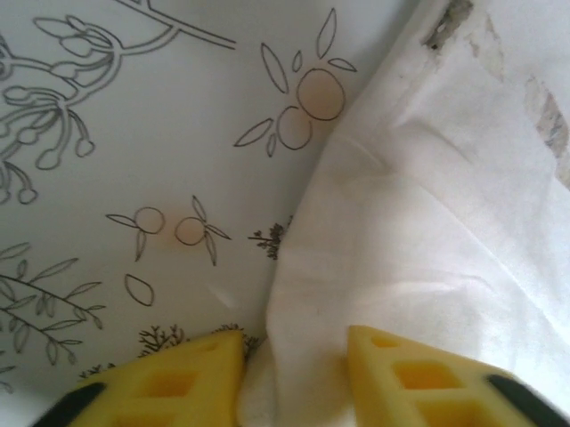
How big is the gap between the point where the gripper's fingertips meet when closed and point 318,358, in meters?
0.008

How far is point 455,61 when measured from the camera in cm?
9.2

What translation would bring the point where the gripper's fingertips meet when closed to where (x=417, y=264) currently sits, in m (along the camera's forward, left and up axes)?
(0.014, -0.038, 0.019)

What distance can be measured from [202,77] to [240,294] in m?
0.051

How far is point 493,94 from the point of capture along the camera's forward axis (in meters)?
0.100

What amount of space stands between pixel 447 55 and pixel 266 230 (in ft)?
0.216

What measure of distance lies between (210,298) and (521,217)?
0.110 m

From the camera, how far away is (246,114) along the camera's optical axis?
0.246 feet

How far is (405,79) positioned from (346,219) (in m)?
0.039

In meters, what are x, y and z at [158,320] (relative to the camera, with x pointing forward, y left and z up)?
(0.081, 0.031, -0.025)

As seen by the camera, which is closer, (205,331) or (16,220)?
(16,220)

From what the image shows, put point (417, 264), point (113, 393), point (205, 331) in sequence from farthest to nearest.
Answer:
point (417, 264), point (205, 331), point (113, 393)

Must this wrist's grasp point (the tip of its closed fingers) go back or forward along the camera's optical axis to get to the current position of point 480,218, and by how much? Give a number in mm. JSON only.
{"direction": "forward", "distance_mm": 20}

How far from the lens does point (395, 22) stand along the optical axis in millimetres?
82

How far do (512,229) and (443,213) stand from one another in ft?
0.119

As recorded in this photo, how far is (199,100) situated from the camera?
7.0 centimetres

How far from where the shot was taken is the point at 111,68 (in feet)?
0.207

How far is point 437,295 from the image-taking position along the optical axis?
0.115 metres

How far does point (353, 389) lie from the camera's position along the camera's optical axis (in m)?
0.078

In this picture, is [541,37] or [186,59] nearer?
[186,59]

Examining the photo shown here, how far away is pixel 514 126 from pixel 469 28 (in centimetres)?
3.6

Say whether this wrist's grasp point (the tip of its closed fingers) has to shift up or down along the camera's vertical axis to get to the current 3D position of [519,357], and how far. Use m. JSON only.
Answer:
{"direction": "down", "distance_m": 0.027}

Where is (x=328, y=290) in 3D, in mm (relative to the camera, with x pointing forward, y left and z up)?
(94, -11, -21)

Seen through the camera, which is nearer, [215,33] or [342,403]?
[215,33]

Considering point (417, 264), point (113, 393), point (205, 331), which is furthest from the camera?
point (417, 264)

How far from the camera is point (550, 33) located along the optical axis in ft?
0.333

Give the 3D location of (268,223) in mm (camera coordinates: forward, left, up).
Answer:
(85, 5, -2)
